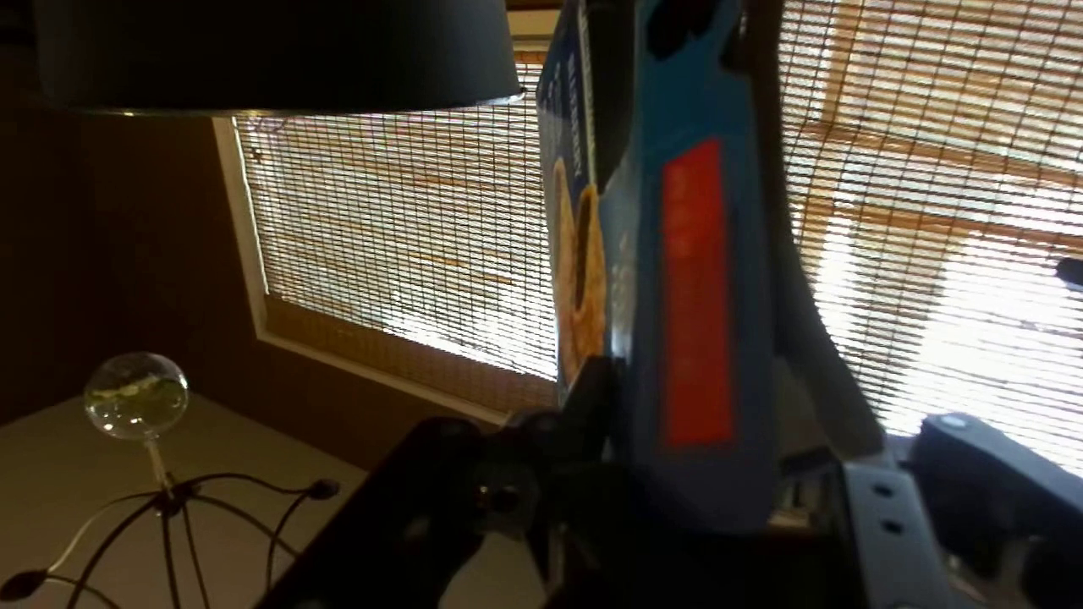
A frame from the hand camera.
distance camera the red label near (697, 381)
Answer: 4.1 inches
distance camera the blue food box near (697, 441)
Answer: 4.0 inches
Give the true size of the red label near (697, 381) along its longest axis.
Answer: 2.0 inches
To pick up the red label near (697, 381), how wide is it across?
Answer: 0.4 inches
